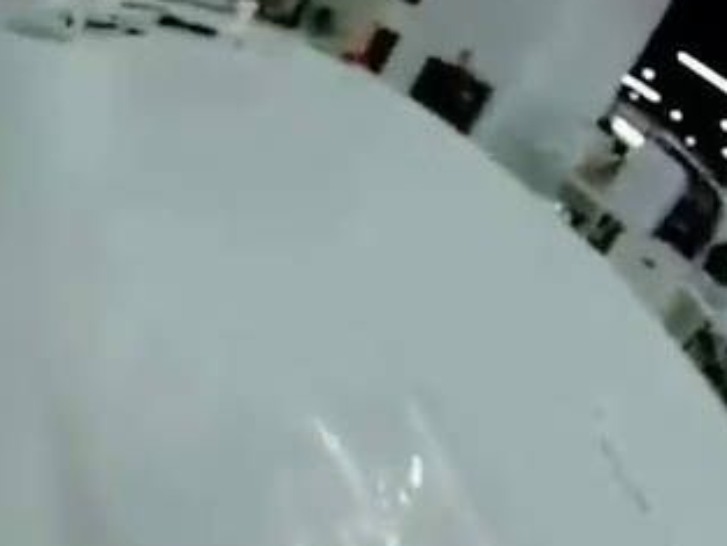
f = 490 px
<question>Could you check if the spot at (84, 328) is closer to the camera than 0.4 m? Write 1 for yes and 0 for no.</question>
<answer>1</answer>
<question>Camera distance of the spot at (168, 328) (m)?</question>
<answer>0.230</answer>
<question>Measure the straight-line distance from the spot at (570, 345) to the spot at (84, 328). Use m.</question>
<answer>0.412</answer>
<question>Any idea how far the spot at (412, 419) is from the spot at (340, 191) (m)?</question>
<answer>0.241</answer>
<question>Give the depth of the spot at (105, 430) relative to the camera. Use m.</question>
<answer>0.172</answer>
